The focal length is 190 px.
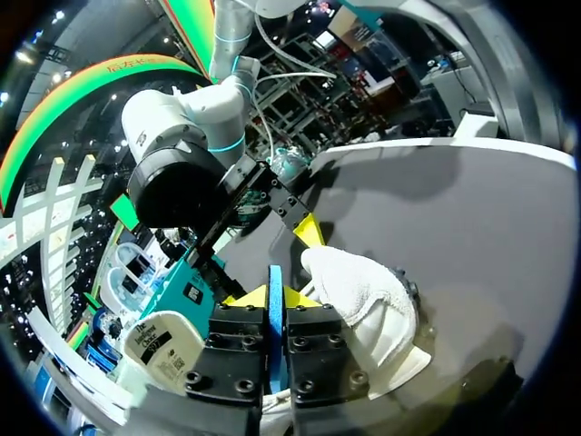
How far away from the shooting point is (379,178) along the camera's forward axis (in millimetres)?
334

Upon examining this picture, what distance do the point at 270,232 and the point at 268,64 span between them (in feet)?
7.429

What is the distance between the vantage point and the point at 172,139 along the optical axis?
7.25 inches

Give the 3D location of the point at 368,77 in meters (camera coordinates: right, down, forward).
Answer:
(1.735, -2.877, 2.904)

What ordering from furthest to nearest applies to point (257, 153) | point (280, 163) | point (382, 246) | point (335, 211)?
point (257, 153), point (280, 163), point (335, 211), point (382, 246)

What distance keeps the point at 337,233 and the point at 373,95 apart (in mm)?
3382

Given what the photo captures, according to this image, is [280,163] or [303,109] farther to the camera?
[303,109]

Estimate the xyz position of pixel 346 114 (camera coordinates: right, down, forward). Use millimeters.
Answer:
(942, -1545, 2502)

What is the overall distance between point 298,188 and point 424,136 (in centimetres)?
178.5

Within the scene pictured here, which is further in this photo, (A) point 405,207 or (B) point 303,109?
(B) point 303,109

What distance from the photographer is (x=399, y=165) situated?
1.014 ft

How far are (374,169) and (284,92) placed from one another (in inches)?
82.97

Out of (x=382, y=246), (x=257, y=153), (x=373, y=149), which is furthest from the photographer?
(x=257, y=153)

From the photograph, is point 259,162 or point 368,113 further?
point 368,113

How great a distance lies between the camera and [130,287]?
3947 millimetres

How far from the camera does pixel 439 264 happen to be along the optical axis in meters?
0.136

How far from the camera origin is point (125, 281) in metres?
3.913

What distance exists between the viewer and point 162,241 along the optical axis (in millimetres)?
3139

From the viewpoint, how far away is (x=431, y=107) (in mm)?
1387

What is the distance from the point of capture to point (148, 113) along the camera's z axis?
18.6cm

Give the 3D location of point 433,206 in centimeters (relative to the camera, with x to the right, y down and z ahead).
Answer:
(18.7, -1.3, 18.7)

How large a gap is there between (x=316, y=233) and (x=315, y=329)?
0.083 m

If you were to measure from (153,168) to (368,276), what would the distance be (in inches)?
6.07
